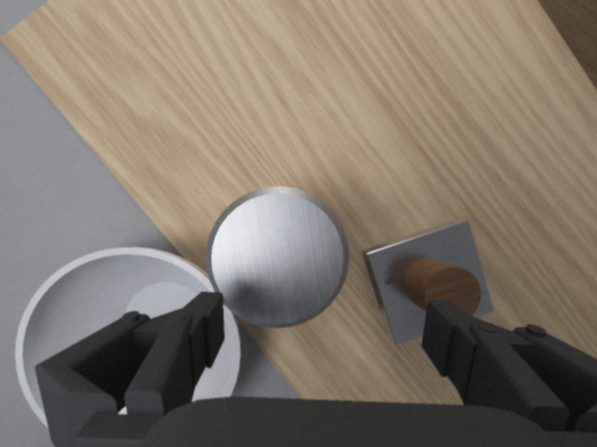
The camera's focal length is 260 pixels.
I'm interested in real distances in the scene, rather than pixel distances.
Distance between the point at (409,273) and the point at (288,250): 14 centimeters
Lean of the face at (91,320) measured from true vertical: 40 degrees
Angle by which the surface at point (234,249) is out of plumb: 90 degrees
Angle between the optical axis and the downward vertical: 4 degrees
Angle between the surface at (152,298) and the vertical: 90 degrees
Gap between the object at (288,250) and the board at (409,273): 4 centimeters
